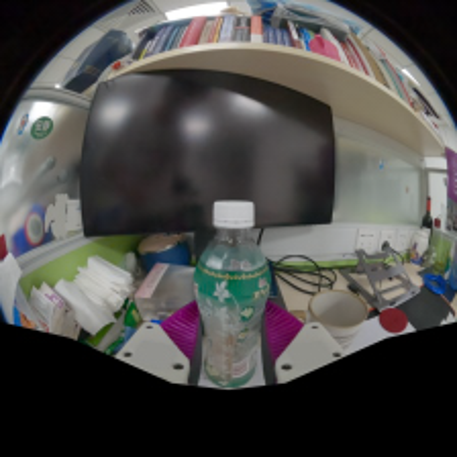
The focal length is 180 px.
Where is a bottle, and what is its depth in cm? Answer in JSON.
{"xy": [231, 280], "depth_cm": 10.4}
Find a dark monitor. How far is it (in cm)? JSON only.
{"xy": [160, 147], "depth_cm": 26.3}
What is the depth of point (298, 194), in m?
0.353
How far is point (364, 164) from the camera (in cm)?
41.8
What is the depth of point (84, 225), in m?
0.250
